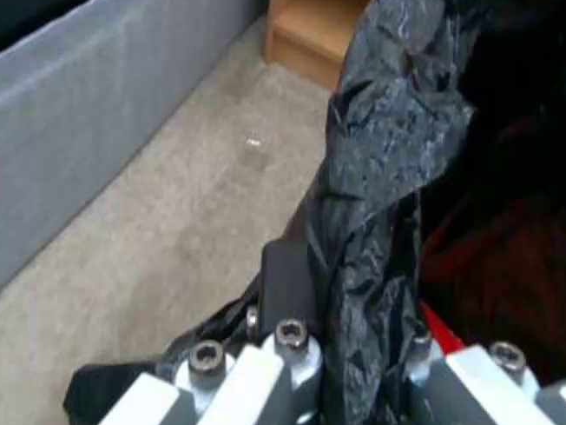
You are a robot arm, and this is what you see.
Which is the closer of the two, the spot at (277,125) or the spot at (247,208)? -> The spot at (247,208)
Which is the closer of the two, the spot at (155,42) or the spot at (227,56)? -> The spot at (155,42)
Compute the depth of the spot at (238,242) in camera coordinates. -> 587 millimetres
